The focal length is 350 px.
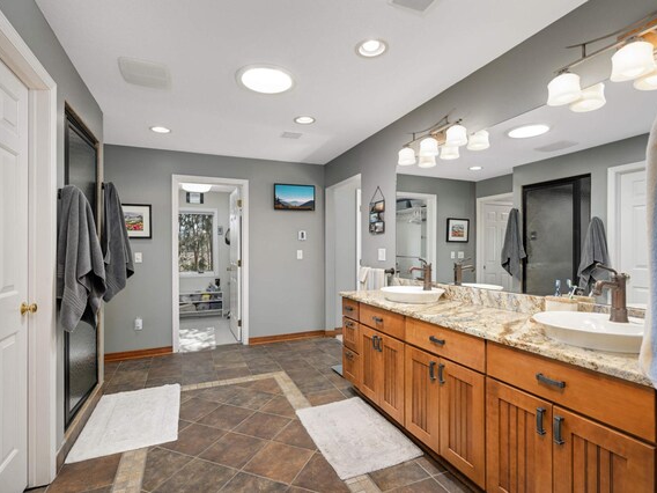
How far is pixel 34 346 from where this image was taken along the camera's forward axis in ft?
5.86

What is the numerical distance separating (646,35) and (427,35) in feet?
3.08

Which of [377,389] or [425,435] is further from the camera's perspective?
[377,389]

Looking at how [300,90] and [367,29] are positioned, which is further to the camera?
[300,90]

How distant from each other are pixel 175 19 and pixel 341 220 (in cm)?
340

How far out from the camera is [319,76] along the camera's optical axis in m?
2.36

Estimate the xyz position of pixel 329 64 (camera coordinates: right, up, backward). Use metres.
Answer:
(0.00, 1.16, -2.20)

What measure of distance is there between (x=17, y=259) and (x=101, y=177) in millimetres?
1460

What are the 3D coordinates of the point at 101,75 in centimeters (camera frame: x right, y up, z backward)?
(-154, 116, -235)

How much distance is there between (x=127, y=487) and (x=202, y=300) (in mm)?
4746

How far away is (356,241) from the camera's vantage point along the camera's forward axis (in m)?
5.10

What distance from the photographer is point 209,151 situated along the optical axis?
4.13 metres

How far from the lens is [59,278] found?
1.91 metres

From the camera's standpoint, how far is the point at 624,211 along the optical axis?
1.61 meters

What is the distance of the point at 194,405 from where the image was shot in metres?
2.72

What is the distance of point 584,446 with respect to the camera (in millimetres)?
1193

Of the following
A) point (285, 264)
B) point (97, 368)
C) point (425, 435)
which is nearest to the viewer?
point (425, 435)

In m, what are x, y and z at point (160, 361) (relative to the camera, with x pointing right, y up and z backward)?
(-1.84, -1.25, -3.78)

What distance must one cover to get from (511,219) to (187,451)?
2472 mm

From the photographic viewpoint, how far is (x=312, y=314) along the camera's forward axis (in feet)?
15.7

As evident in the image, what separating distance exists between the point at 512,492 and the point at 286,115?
293 centimetres

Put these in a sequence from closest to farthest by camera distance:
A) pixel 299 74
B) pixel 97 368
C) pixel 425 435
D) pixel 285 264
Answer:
pixel 425 435 → pixel 299 74 → pixel 97 368 → pixel 285 264

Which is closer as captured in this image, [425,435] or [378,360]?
[425,435]
